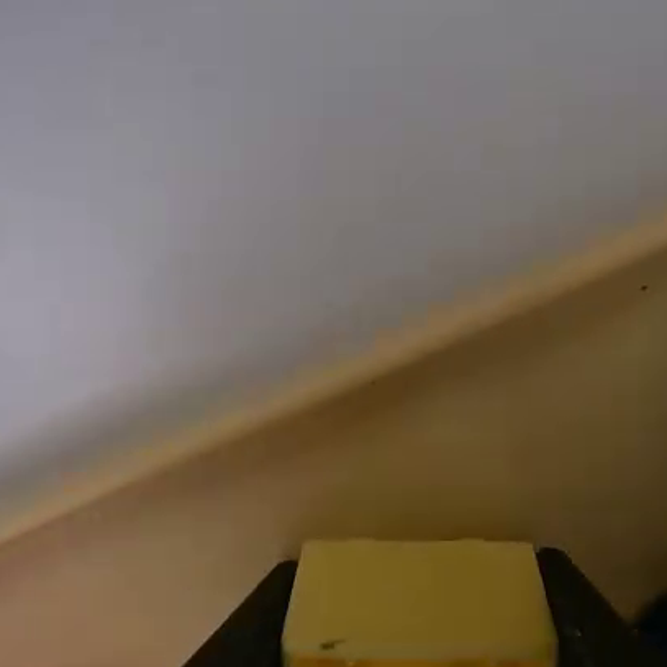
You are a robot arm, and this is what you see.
the yellow block seen at (418, 618) from gripper fingertips: 1.8 cm
